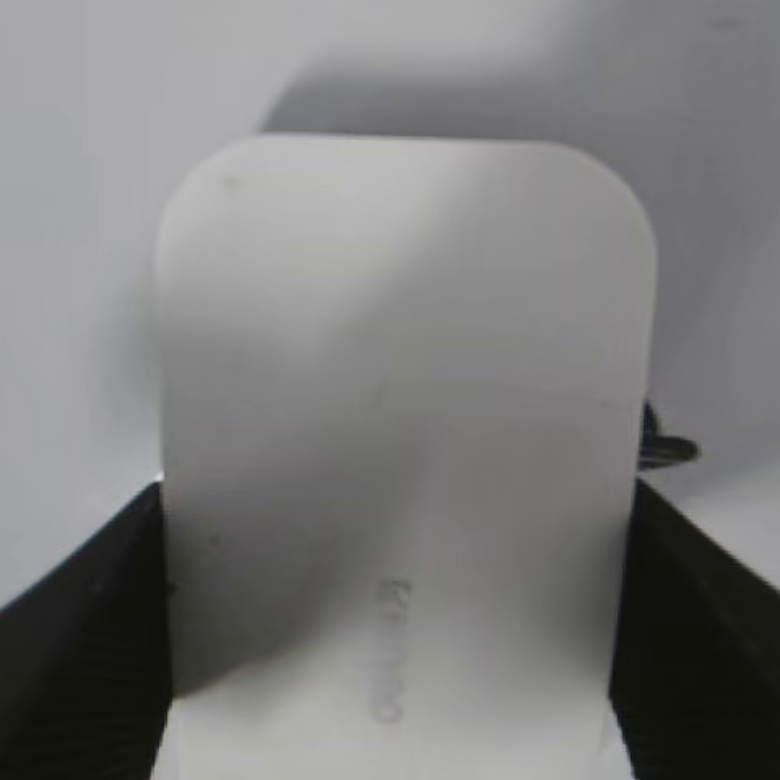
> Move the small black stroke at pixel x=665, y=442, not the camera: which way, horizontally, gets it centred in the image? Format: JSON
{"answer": "left"}
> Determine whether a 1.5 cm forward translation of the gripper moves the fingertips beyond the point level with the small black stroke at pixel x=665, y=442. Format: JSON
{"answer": false}
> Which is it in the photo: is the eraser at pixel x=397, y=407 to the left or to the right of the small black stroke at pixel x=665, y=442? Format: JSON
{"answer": "left"}
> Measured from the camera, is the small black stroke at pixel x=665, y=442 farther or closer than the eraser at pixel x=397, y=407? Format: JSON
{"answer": "farther"}
